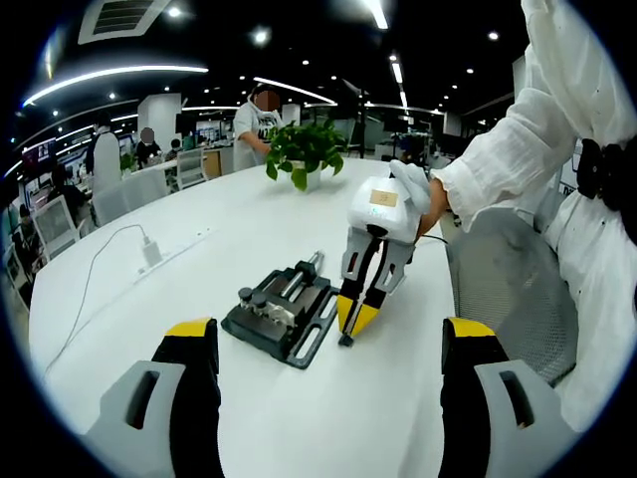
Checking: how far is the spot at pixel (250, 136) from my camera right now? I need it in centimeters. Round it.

133 cm

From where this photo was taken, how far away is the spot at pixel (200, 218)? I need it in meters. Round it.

0.59 m

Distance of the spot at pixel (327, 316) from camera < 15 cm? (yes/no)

No

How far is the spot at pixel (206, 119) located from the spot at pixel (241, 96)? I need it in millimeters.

1241 mm

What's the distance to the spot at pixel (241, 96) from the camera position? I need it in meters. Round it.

4.73 m

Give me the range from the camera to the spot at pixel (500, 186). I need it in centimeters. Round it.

22 cm

